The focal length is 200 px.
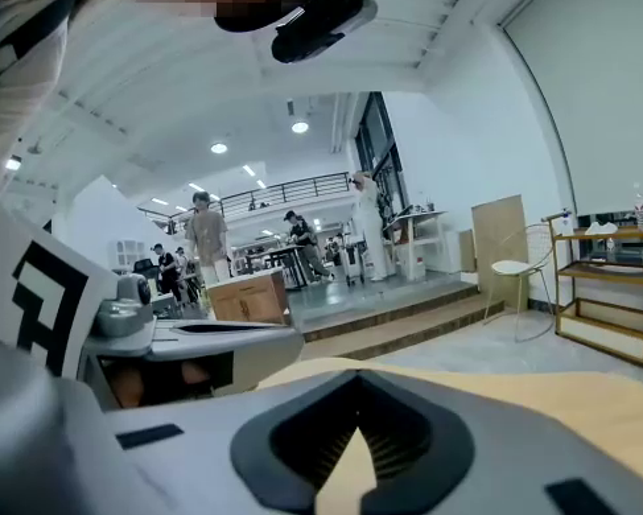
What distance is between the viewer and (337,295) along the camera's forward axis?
7.965ft

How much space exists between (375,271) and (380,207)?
91.3cm

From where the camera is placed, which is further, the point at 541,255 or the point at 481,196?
the point at 481,196

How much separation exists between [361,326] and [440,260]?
1456 mm

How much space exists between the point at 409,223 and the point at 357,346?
1416 millimetres

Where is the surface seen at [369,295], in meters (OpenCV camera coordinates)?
(0.504, 0.404, 2.065)

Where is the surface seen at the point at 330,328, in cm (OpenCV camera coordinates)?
(7.0, 60.9, 166.2)

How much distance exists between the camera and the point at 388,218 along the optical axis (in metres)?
2.715

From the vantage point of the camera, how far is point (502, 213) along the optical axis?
1342mm

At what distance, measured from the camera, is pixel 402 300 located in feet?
6.038

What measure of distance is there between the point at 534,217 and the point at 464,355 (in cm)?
123.1

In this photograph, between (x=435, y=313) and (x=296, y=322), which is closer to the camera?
(x=435, y=313)

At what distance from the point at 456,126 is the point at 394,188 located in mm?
2768

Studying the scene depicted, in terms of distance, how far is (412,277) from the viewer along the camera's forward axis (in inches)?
83.90

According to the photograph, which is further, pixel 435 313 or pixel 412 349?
pixel 435 313

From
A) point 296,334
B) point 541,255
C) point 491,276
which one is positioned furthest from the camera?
point 491,276

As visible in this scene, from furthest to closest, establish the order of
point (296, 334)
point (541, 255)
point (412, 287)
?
point (412, 287) > point (541, 255) > point (296, 334)

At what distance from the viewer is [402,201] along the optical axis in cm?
414.5

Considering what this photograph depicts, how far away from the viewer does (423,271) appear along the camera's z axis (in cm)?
228.3

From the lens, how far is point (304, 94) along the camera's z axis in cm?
201.3

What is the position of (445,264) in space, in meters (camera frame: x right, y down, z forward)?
(1.530, 0.075, 2.176)

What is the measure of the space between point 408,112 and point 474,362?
3.346 metres

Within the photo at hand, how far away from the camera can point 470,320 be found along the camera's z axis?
1311 millimetres
